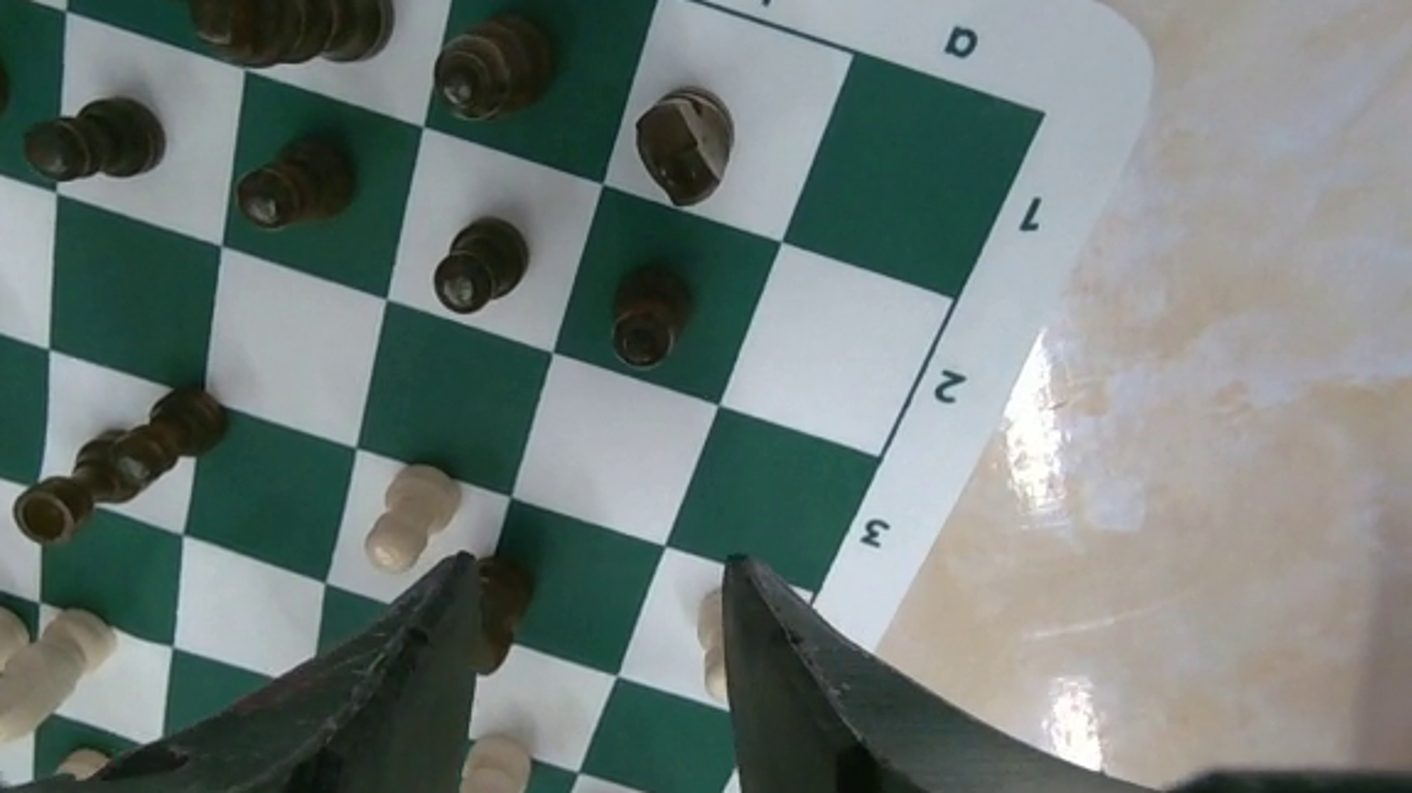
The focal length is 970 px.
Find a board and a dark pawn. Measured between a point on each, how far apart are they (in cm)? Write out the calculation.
Board: at (939, 106), depth ~ 17.8 cm
Dark pawn: at (116, 136), depth ~ 18.5 cm
Offset across the image ~ 15.7 cm
Depth offset = 18.5 - 17.8 = 0.7 cm
Straight-line distance = sqrt(offset across the image**2 + depth offset**2) = sqrt(15.7**2 + 0.7**2) = 15.7 cm
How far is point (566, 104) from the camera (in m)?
0.185
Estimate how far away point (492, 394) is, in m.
0.212
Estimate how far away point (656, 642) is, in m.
0.234
